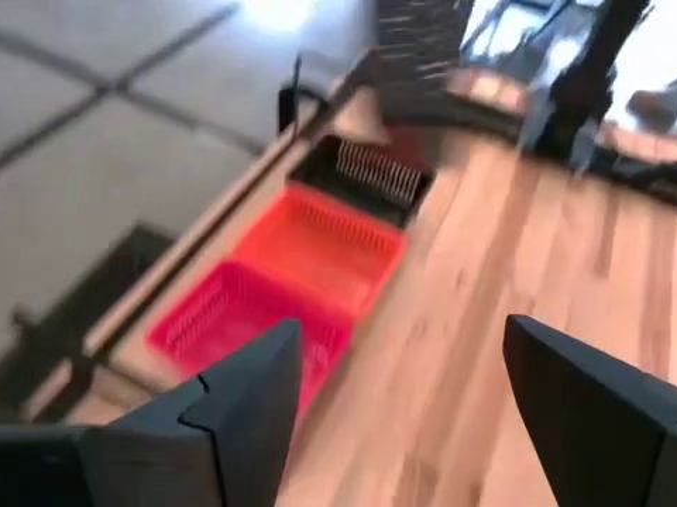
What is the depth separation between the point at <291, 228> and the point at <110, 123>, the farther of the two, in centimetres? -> 149 cm
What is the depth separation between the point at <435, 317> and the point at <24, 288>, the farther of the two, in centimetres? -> 96 cm
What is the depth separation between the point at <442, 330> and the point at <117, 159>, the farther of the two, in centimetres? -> 136 cm
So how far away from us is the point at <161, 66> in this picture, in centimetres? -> 233 cm
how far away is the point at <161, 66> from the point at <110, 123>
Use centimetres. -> 47 cm
